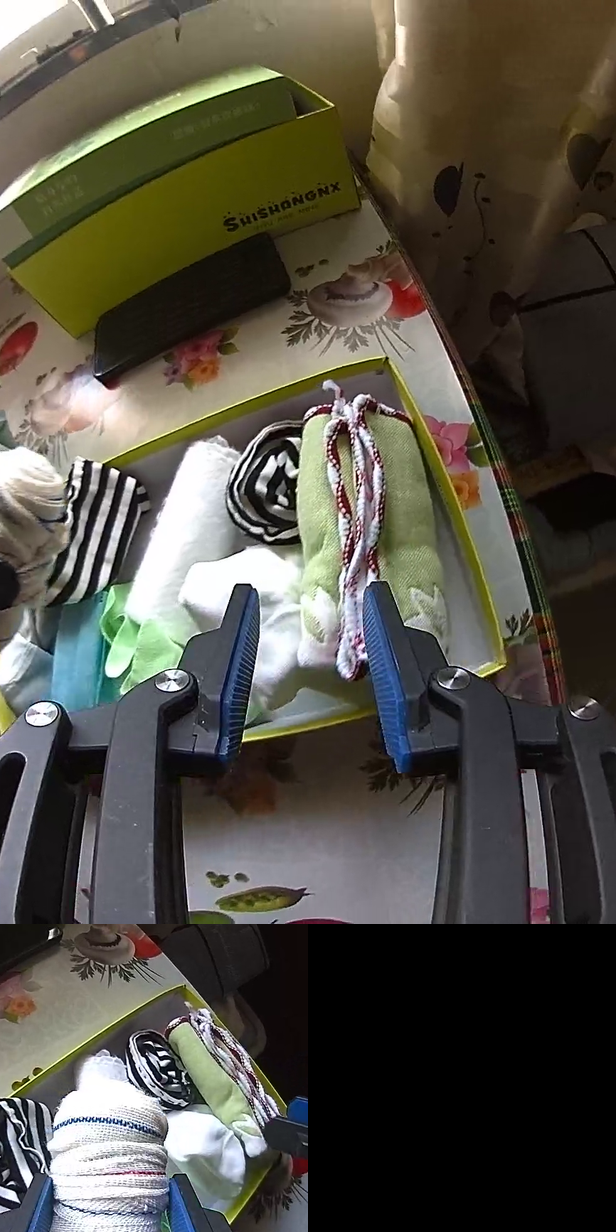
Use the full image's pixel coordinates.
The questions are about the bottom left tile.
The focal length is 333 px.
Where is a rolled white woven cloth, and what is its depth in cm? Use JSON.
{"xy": [107, 1190], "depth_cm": 10.7}
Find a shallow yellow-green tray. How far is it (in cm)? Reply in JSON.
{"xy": [73, 1071], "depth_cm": 21.6}
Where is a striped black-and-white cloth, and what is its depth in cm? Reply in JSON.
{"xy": [1, 1163], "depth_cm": 16.7}
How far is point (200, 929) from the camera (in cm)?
53.7
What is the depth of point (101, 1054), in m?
0.22
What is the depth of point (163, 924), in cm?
39.2
